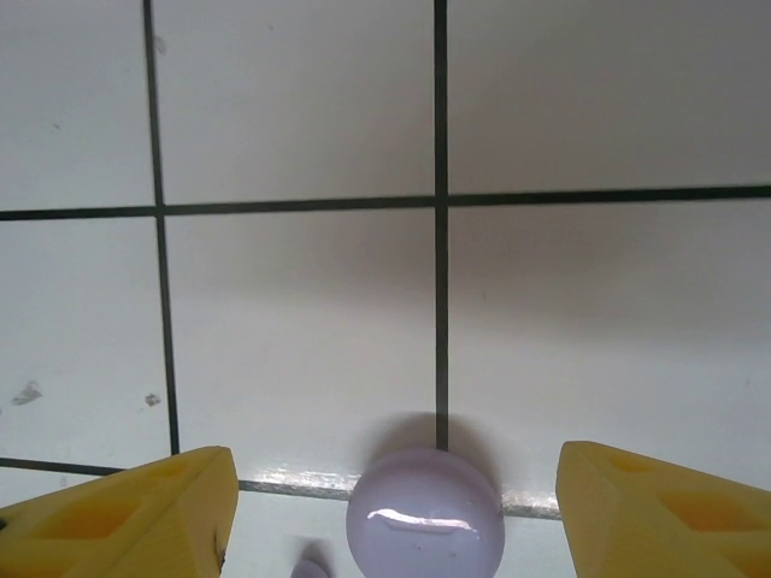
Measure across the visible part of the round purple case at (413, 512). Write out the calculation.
Actual span ≈ 4.9 cm
Edges: (346, 512), (501, 512)
Span in pixels = 501 − 346 = 155 px
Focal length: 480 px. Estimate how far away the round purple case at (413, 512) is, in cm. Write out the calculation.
Depth = focal length × actual span / span in pixels = 480 × 4.9 / 155 = 15.2 cm
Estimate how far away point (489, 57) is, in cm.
14.1
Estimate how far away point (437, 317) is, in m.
0.152
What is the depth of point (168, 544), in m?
0.068
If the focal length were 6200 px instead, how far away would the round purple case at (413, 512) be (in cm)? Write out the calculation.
Depth = focal length × actual span / span in pixels = 6200 × 4.9 / 155 = 196.0 cm
